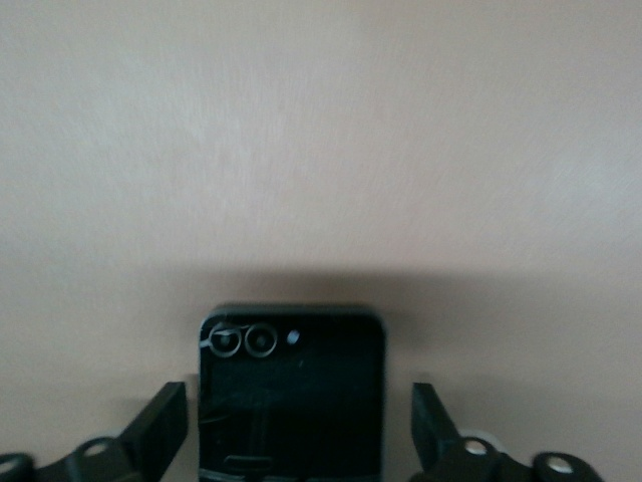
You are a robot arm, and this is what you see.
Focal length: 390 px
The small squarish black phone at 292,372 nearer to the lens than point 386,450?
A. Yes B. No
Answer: A
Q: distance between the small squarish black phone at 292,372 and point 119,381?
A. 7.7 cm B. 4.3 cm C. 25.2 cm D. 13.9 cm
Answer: A
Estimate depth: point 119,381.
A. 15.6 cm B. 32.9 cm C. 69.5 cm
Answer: A
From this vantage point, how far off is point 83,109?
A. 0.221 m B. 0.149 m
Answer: B
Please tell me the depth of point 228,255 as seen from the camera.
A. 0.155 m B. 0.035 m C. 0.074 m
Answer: A
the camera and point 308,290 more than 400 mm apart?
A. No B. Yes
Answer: A
